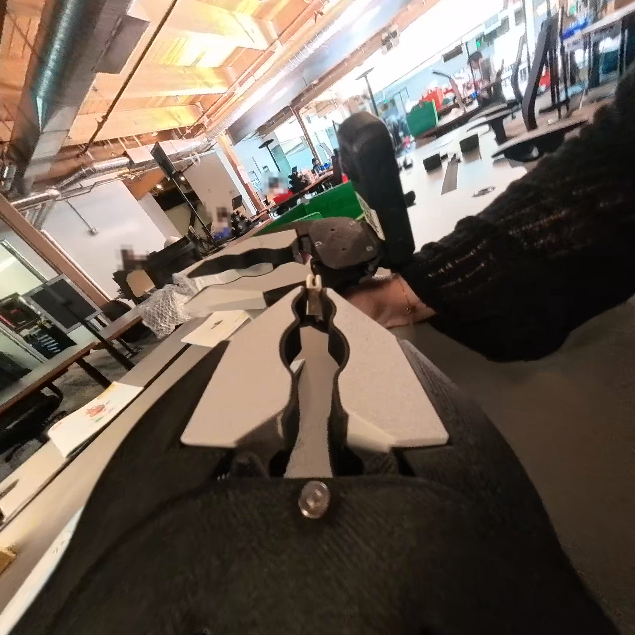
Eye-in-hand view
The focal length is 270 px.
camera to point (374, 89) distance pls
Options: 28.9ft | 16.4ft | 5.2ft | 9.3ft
16.4ft
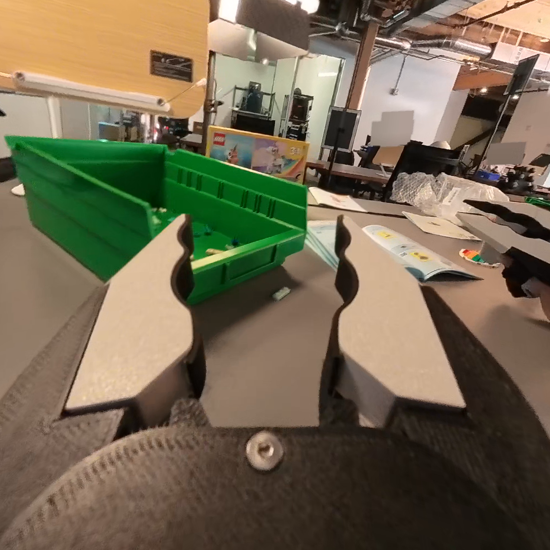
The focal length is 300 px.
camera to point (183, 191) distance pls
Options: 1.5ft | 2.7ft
1.5ft
